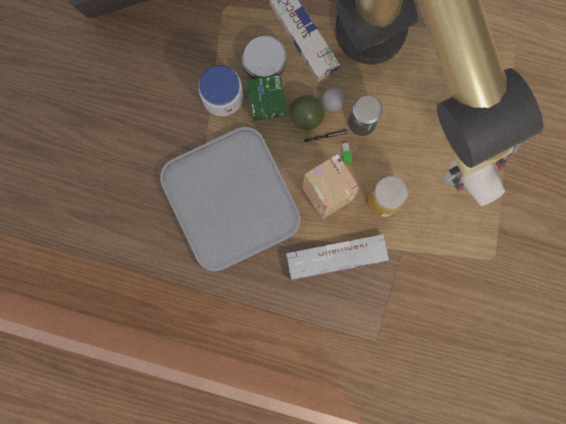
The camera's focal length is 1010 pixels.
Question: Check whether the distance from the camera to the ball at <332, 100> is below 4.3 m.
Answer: Yes.

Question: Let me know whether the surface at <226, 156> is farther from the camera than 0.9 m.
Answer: Yes.

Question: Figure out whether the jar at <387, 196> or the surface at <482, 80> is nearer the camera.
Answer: The surface at <482, 80>.

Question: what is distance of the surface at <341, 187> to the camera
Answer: 1.71 m.

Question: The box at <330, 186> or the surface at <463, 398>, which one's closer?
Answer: The box at <330, 186>.

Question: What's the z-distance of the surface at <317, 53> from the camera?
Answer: 1.89 m.

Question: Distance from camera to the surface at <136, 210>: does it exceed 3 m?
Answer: No.

